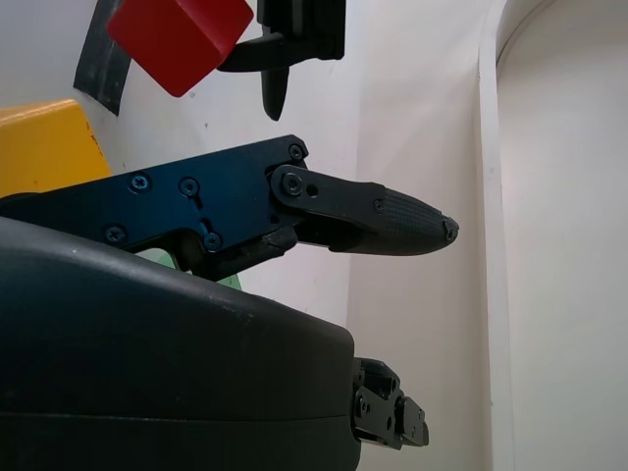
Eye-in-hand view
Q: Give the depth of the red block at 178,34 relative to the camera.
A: The depth is 7.4 inches.
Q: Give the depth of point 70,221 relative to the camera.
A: The depth is 2.6 inches.
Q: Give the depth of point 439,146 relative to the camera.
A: The depth is 35.6 inches.
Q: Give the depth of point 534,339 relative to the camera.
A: The depth is 27.8 inches.
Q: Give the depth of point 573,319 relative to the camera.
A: The depth is 27.1 inches.
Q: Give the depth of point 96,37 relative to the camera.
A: The depth is 8.0 inches.
